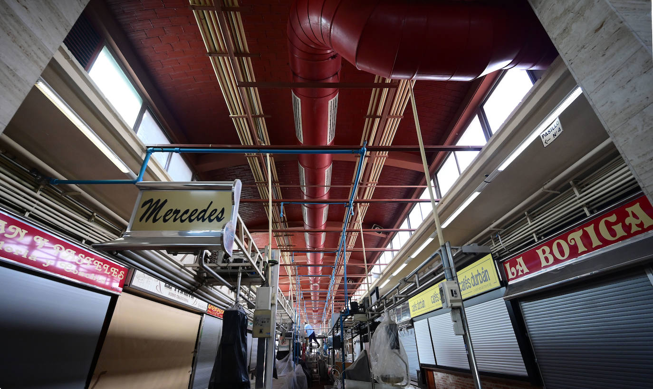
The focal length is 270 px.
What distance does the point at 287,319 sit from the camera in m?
14.7

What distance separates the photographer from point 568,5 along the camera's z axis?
1.93 metres

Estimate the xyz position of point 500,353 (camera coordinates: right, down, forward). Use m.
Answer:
(3.37, 3.07, 5.16)

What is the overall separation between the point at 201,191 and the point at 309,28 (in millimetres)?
2285

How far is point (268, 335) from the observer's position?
431 centimetres

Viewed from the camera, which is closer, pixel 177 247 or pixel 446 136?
pixel 177 247

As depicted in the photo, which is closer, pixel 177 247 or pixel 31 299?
pixel 177 247

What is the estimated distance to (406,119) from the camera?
6.93m

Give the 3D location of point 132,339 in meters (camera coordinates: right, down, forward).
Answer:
(-3.68, 2.75, 5.06)

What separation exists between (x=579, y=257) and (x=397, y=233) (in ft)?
23.5

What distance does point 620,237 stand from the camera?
3.14 m

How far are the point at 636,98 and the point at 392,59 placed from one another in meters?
1.79

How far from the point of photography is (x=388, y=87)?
13.5ft

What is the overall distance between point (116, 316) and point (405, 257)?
7133mm

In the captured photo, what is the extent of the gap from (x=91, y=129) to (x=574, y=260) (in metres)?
6.48

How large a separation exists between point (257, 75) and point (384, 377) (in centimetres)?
608

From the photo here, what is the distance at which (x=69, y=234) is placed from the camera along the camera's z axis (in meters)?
3.89

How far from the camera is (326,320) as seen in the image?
26484mm

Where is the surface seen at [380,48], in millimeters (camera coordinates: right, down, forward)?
(539, -1442, 2637)

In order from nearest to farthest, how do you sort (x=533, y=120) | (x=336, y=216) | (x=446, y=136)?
(x=533, y=120) → (x=446, y=136) → (x=336, y=216)

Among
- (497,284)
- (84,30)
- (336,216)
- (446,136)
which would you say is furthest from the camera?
(336,216)

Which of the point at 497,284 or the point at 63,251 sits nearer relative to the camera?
the point at 63,251

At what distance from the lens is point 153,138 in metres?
5.41
